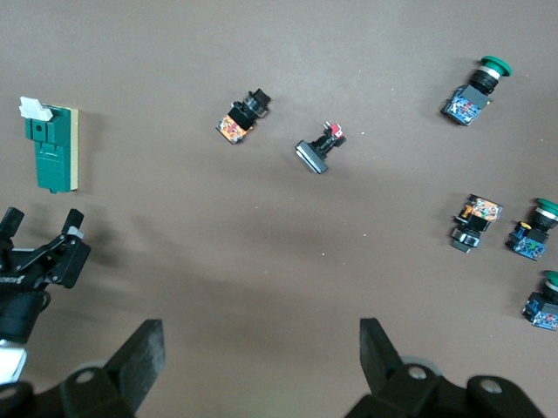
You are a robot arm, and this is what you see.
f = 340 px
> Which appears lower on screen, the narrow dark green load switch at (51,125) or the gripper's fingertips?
The gripper's fingertips are lower in the image.
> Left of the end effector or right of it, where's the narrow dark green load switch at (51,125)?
Aligning the TCP with the narrow dark green load switch at (51,125) requires a shift to the left.
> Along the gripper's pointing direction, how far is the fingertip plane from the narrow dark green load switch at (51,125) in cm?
The remaining forward travel before the fingers are even with the narrow dark green load switch at (51,125) is 30.4 cm.
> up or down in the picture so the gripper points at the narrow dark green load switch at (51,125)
To point straight at the narrow dark green load switch at (51,125), the robot's hand shifts in its camera picture up.
